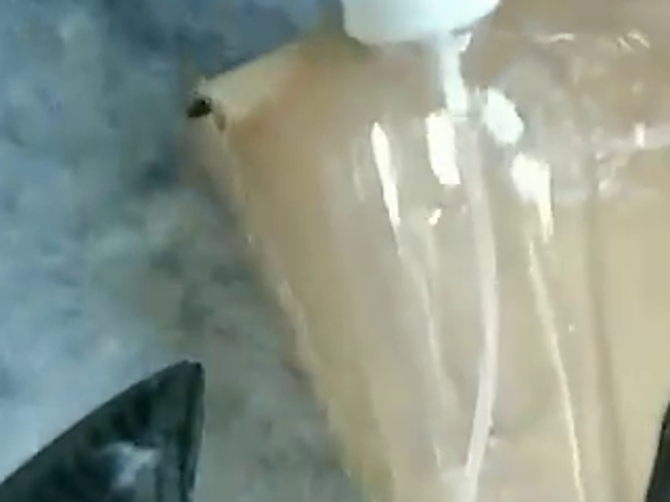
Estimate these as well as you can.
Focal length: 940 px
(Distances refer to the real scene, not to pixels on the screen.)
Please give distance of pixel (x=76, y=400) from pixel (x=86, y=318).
about 0.016 m

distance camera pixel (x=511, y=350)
about 0.198 m

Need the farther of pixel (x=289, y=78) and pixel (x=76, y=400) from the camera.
pixel (x=76, y=400)

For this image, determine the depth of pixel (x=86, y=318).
about 0.178 m

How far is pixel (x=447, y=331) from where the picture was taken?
about 0.194 m

